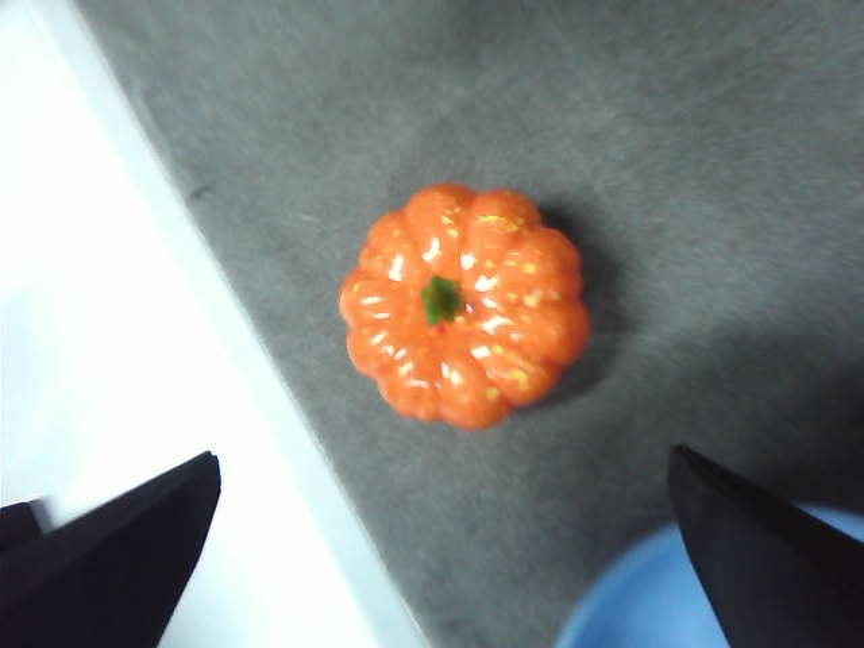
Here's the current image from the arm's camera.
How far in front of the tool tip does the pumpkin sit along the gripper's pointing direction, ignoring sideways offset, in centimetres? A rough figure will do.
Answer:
7
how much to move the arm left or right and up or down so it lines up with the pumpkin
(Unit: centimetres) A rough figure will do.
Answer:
1 to the right, then 1 up
